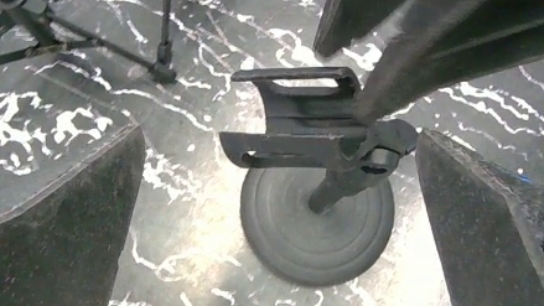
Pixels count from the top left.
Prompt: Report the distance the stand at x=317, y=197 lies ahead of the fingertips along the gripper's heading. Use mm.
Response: 73

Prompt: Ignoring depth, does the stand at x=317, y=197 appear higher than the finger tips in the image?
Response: no

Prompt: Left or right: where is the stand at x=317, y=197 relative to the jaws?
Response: right

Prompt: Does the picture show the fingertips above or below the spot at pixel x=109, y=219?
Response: above

